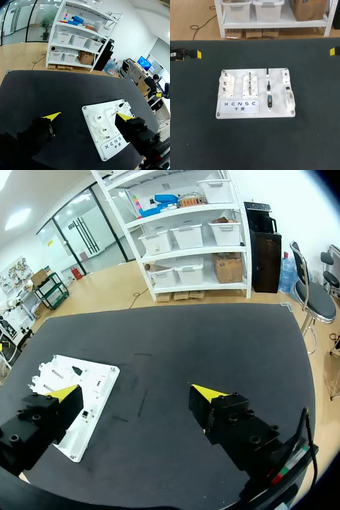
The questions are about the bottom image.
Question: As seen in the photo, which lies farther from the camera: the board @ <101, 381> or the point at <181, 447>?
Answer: Between the board @ <101, 381> and the point at <181, 447>, the more distant from the lens is the board @ <101, 381>.

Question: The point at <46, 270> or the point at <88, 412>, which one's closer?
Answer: Looking at the point at <88, 412> and the point at <46, 270>, the camera sits closer to the point at <88, 412>.

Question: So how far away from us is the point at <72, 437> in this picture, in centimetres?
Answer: From the viewpoint of this photo, the point at <72, 437> is 22.2 centimeters away.

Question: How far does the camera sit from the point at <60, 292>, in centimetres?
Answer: The point at <60, 292> is at a depth of 252.1 centimeters.

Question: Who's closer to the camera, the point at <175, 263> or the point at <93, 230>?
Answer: Depth-wise, of the point at <175, 263> and the point at <93, 230>, the nearer is the point at <175, 263>.

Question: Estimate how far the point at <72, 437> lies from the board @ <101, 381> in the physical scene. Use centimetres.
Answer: Going straight from the board @ <101, 381> to the point at <72, 437> covers 15.6 centimeters.

